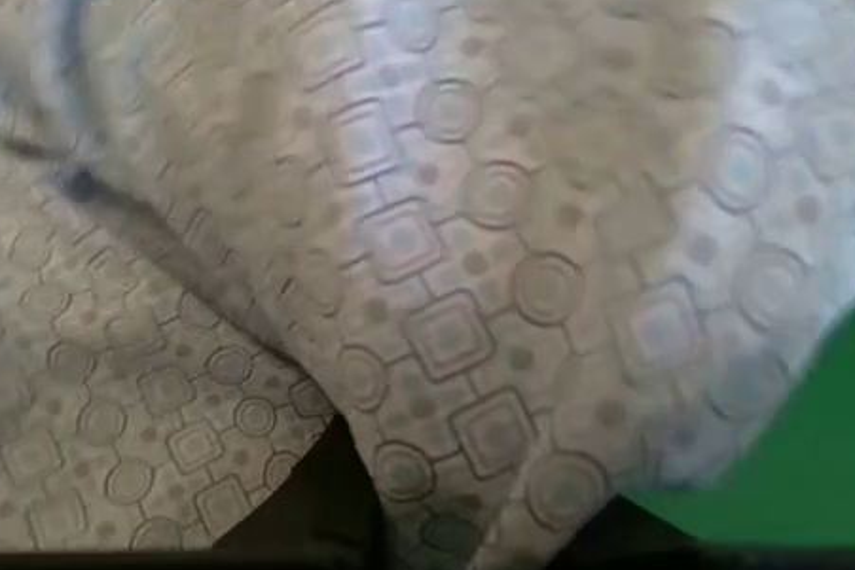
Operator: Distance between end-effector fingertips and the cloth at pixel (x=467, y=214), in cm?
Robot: 4.5
